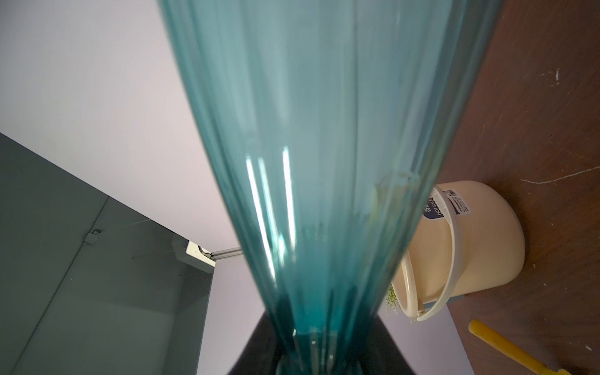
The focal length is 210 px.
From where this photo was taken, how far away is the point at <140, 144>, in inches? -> Close to 24.6 in.
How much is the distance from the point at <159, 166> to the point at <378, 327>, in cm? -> Approximately 80.7 cm.
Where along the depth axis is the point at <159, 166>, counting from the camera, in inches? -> 26.9 in.
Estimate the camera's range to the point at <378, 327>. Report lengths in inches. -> It's roughly 2.8 in from the lens.
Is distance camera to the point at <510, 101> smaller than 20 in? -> yep
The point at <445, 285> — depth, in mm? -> Around 302 mm.
